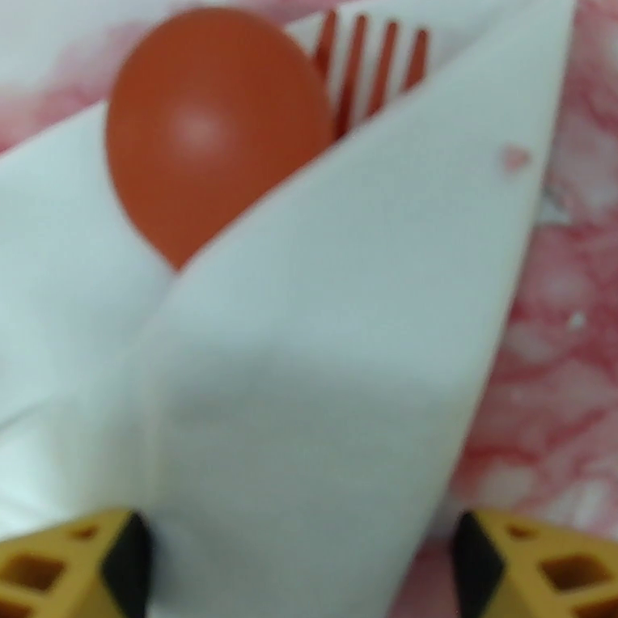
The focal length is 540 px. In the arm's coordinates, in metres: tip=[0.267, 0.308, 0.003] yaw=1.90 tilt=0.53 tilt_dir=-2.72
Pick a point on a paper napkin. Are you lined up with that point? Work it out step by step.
Paper napkin: at (320, 342)
Spot straight below the gripper: (316, 547)
Gap right in the picture ≈ 0.002 m
Gap up in the picture ≈ 0.040 m
Picture right, in the arm's axes = (cos(yaw), sin(yaw)) = (cos(1.90), sin(1.90)) = (-0.323, 0.946)
Picture up, in the arm's axes = (-sin(yaw), cos(yaw)) = (-0.946, -0.323)
Move = gap right × picture right + gap up × picture up = 0.002 × (-0.323, 0.946) + 0.040 × (-0.946, -0.323) = (-0.038, -0.011) m
Target = tip + move = (0.267, 0.308) + (-0.038, -0.011) = (0.229, 0.297) m
Distance to move = √((-0.038)² + (-0.011)²) = 0.040 m
Lined up (within 0.02 m)? 0.040 ≥ 0.02, so no
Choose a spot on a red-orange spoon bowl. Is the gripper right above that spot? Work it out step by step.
Red-orange spoon bowl: at (216, 132)
Spot straight below the gripper: (316, 547)
Gap right in the picture ≈ -0.012 m
Gap up in the picture ≈ 0.069 m
Picture right, in the arm's axes = (cos(yaw), sin(yaw)) = (cos(1.90), sin(1.90)) = (-0.323, 0.946)
Picture up, in the arm's axes = (-sin(yaw), cos(yaw)) = (-0.946, -0.323)
Move = gap right × picture right + gap up × picture up = -0.012 × (-0.323, 0.946) + 0.069 × (-0.946, -0.323) = (-0.061, -0.034) m
Target = tip + move = (0.267, 0.308) + (-0.061, -0.034) = (0.206, 0.274) m
Distance to move = √((-0.061)² + (-0.034)²) = 0.070 m
Lined up (within 0.02 m)? 0.070 ≥ 0.02, so no
